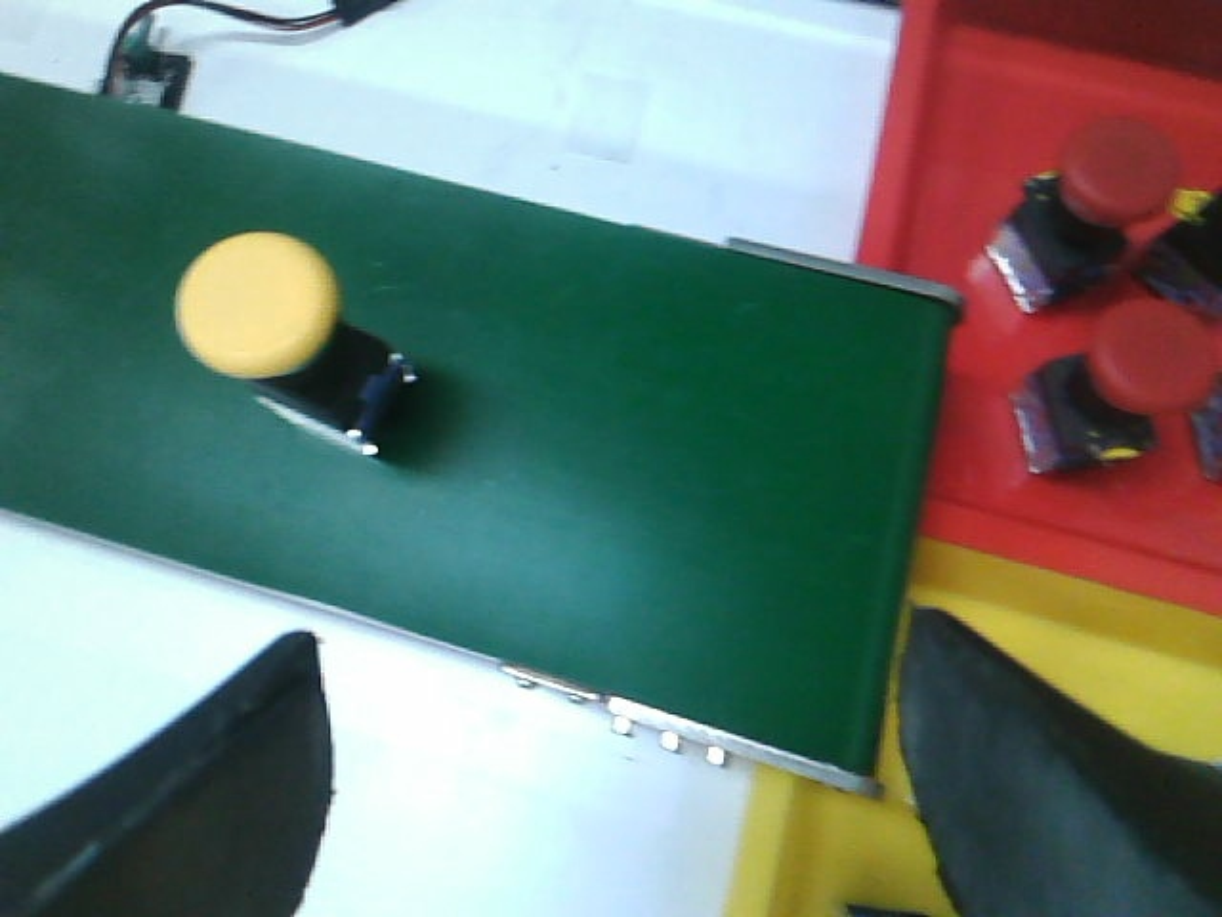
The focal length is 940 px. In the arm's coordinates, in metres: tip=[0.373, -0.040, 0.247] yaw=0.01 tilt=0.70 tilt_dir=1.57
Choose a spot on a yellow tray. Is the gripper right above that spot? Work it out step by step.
Yellow tray: at (860, 841)
Going straight down, the gripper lands at: (622, 746)
Error right in the image: about 0.081 m
Error up in the image: about -0.033 m
Image right, in the arm's axes = (cos(yaw), sin(yaw)) = (cos(0.01), sin(0.01)) = (1.000, 0.010)
Image up, in the arm's axes = (-sin(yaw), cos(yaw)) = (-0.010, 1.000)
Move = error right * image right + error up * image up = 0.081 * (1.000, 0.010) + (-0.033) * (-0.010, 1.000) = (0.081, -0.032) m
Target = tip + move = (0.373, -0.040) + (0.081, -0.032) = (0.454, -0.072) m
Length of the move = sqrt(0.081^2 + (-0.032)^2) = 0.087 m
Lined up (within 0.02 m)? 0.087 >= 0.02, so no
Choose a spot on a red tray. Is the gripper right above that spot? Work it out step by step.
Red tray: at (978, 383)
Going straight down, the gripper lands at: (622, 746)
Error right in the image: about 0.142 m
Error up in the image: about 0.133 m
Image right, in the arm's axes = (cos(yaw), sin(yaw)) = (cos(0.01), sin(0.01)) = (1.000, 0.010)
Image up, in the arm's axes = (-sin(yaw), cos(yaw)) = (-0.010, 1.000)
Move = error right * image right + error up * image up = 0.142 * (1.000, 0.010) + 0.133 * (-0.010, 1.000) = (0.141, 0.134) m
Target = tip + move = (0.373, -0.040) + (0.141, 0.134) = (0.514, 0.094) m
Length of the move = sqrt(0.141^2 + 0.134^2) = 0.195 m
Lined up (within 0.02 m)? 0.195 >= 0.02, so no
